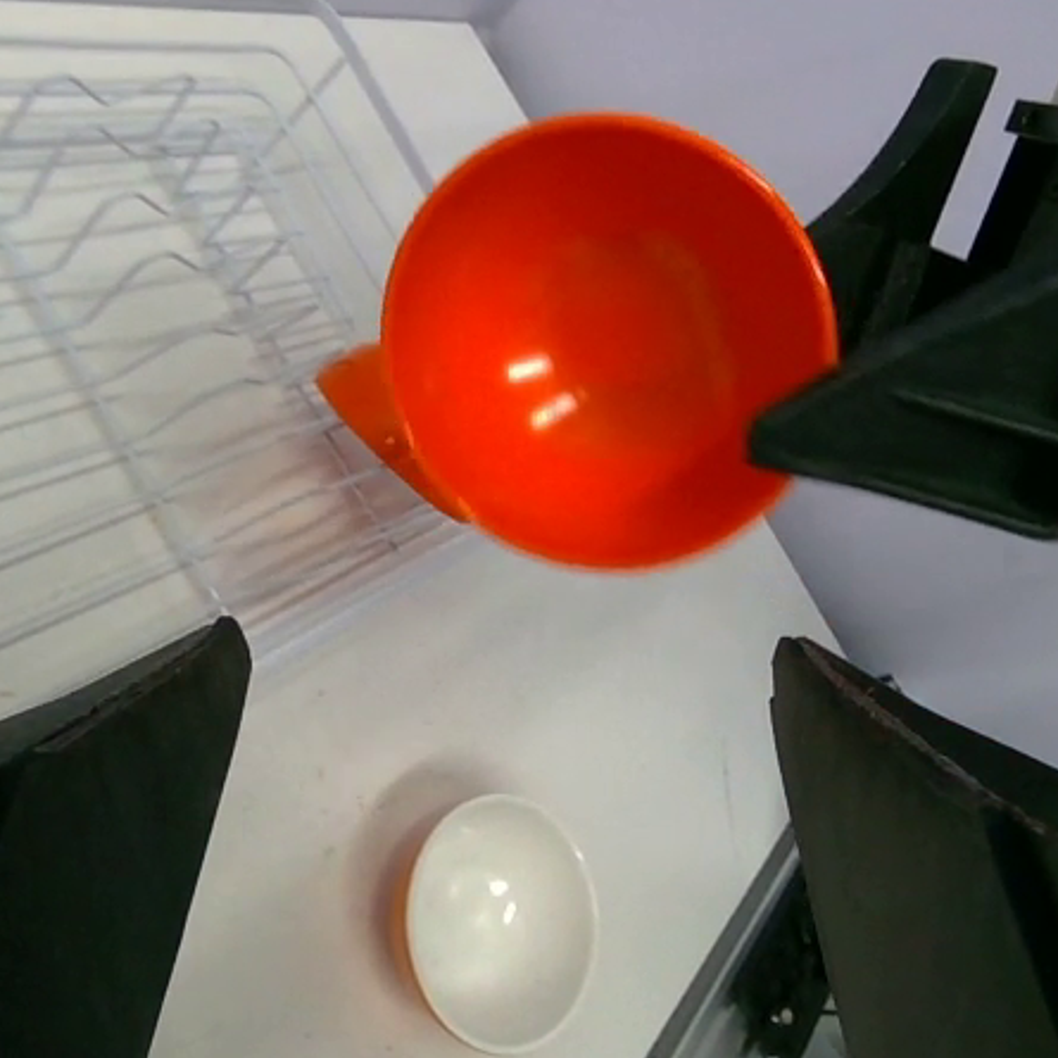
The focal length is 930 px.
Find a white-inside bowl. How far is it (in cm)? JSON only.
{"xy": [502, 916], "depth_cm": 49.7}
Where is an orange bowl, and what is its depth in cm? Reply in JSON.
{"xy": [602, 298], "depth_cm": 25.5}
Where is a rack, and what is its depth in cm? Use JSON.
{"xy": [84, 262], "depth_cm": 48.1}
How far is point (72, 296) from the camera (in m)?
0.47
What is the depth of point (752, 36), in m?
0.73
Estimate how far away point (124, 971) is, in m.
0.11
